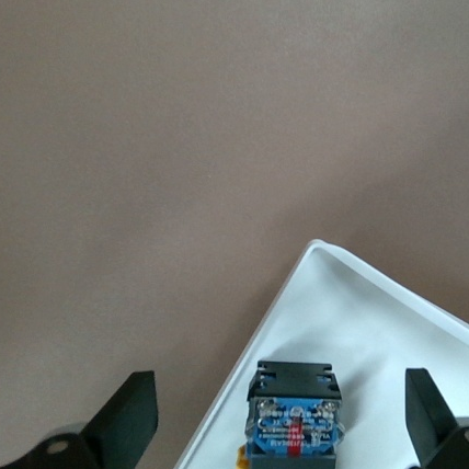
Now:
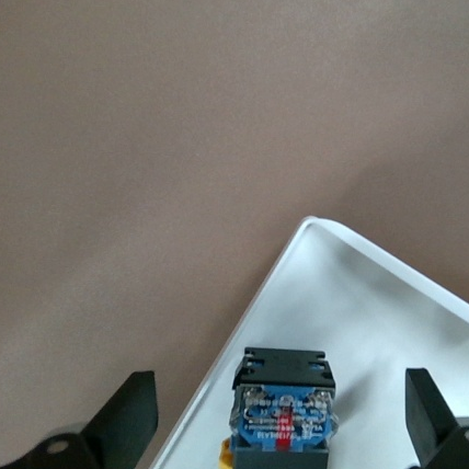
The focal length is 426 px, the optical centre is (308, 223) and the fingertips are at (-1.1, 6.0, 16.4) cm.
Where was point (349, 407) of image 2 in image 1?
[353, 415]
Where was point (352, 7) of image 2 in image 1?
[352, 16]
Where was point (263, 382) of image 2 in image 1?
[274, 395]
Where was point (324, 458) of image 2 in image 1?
[332, 463]
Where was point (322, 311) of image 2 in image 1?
[329, 325]
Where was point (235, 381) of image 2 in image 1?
[249, 394]
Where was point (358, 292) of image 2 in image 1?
[362, 309]
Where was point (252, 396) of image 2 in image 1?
[265, 407]
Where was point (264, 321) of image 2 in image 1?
[275, 336]
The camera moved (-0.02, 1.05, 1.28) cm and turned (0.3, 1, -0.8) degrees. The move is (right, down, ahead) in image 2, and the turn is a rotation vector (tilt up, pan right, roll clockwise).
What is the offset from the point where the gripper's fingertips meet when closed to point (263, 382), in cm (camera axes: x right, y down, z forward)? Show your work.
In image 1: (274, 395)
Lens distortion: small
Corrected for the turn = (274, 395) rotated by (-0.3, -1, 0.8) degrees = (264, 397)
Parallax in y = 397 − 382 = 15 px
Pixels from centre = 397 − 223 = 174 px
Depth = (focal length × move down − pixels from centre × move ahead) ÷ parallax = (426 × 1.05 − 174 × 1.28) ÷ 15 = (447.3 − 222.72) ÷ 15 = 224.58 ÷ 15 = 15.0 cm
Right of the camera = (x − centre x) × depth ÷ focal length = (263 − 308) × 15.0 ÷ 426 = -1.6 cm
Down from the camera = (y − centre y) × depth ÷ focal length = (382 − 223) × 15.0 ÷ 426 = 5.6 cm
From the fingertips = (right, down, depth) − fingertips = (-1.6, 5.6, 15.0) − (-1.1, 6.0, 16.4) = (-0.5, -0.4, -1.4) cm
Is that point where the fingertips would close? yes
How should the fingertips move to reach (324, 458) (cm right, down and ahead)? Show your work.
In image 1: (332, 463)
Lens distortion: small
Corrected for the turn = (332, 463) rotated by (-0.3, -1, 0.8) degrees = (321, 466)
Parallax in y = 466 − 458 = 8 px, too small to triangulate
Depth by eye ≈ 15.1 cm
Right of the camera = (x − centre x) × depth ÷ focal length = (324 − 308) × 15.1 ÷ 426 = 0.6 cm
Down from the camera = (y − centre y) × depth ÷ focal length = (458 − 223) × 15.1 ÷ 426 = 8.3 cm
From the fingertips = (right, down, depth) − fingertips = (0.6, 8.3, 15.1) − (-1.1, 6.0, 16.4) = (1.7, 2.3, -1.3) cm
Is that point where the fingertips would close? no
